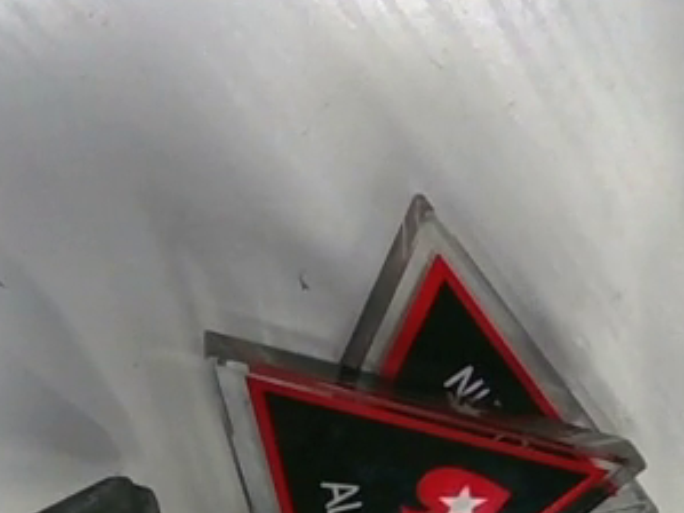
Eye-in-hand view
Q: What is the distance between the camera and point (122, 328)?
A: 152 millimeters
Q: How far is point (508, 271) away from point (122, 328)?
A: 60 millimeters
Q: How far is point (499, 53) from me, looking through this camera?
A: 145 millimeters
